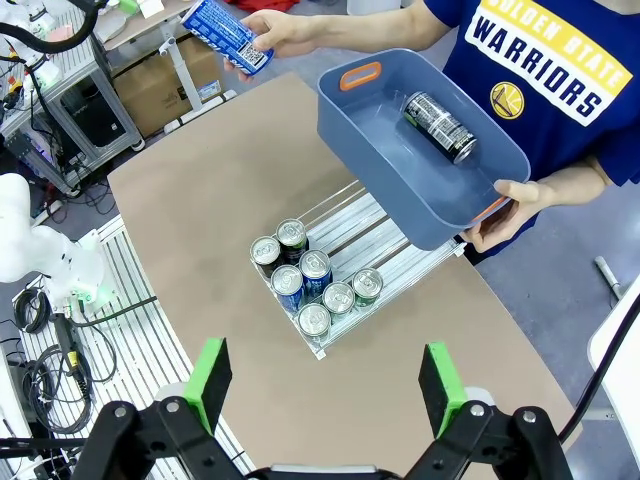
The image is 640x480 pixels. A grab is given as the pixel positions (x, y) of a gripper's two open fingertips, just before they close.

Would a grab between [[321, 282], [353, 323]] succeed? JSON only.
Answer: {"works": false, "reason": "blocked"}

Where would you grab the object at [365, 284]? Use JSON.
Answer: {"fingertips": [[346, 275], [364, 311]]}

